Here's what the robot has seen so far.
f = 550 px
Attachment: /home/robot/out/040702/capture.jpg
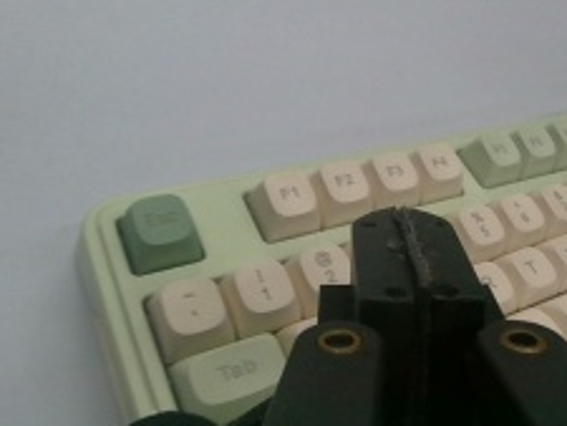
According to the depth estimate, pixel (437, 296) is 7.4 centimeters from the camera.
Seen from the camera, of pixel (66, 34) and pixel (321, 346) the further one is pixel (66, 34).
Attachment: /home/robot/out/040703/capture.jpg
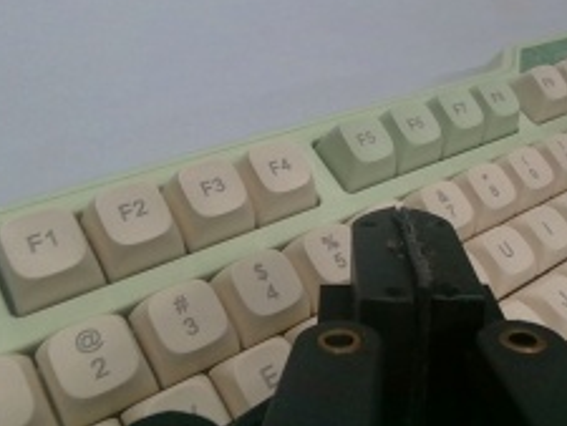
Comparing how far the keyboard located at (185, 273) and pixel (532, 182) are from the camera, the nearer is the keyboard located at (185, 273).
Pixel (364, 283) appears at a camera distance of 8.0 centimeters.
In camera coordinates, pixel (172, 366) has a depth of 10.9 centimeters.
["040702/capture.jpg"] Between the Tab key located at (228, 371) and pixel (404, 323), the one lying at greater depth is the Tab key located at (228, 371).
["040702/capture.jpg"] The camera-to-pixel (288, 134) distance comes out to 24.5 centimeters.
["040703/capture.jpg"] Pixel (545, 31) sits 30.0 centimeters from the camera.
